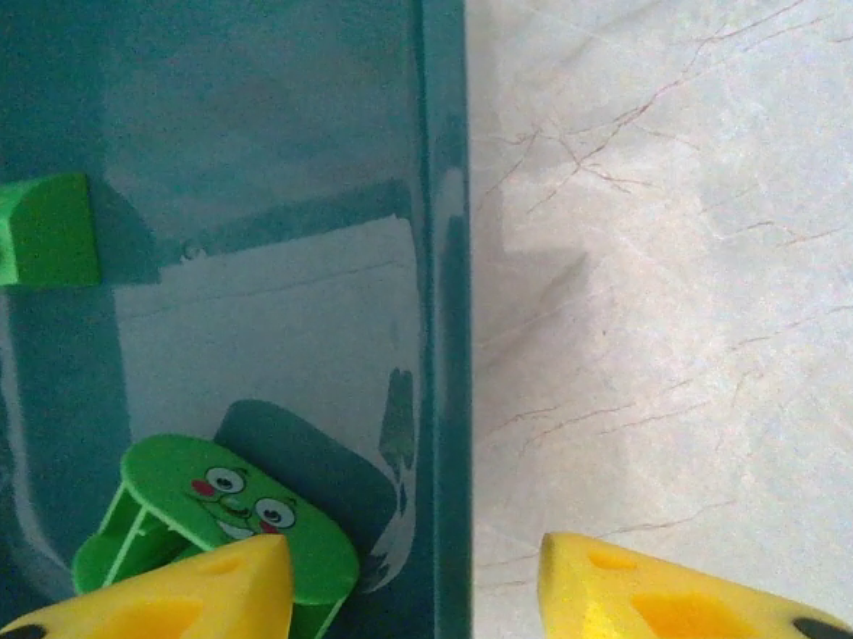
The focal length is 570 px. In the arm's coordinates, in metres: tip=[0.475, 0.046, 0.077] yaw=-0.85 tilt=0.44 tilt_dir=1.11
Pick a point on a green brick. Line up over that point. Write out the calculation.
Green brick: at (23, 232)
Where the gripper would land: (453, 467)
Error right in the image ≈ -0.104 m
Error up in the image ≈ 0.063 m
Image right, in the arm's axes = (cos(yaw), sin(yaw)) = (cos(-0.85), sin(-0.85)) = (0.660, -0.751)
Image up, in the arm's axes = (-sin(yaw), cos(yaw)) = (0.751, 0.660)
Move = error right × image right + error up × image up = -0.104 × (0.660, -0.751) + 0.063 × (0.751, 0.660) = (-0.021, 0.120) m
Goal = tip + move = (0.475, 0.046) + (-0.021, 0.120) = (0.454, 0.166) m
Length of the move = √((-0.021)² + 0.120²) = 0.122 m
Lined up already (within 0.02 m)? 0.122 ≥ 0.02, so no
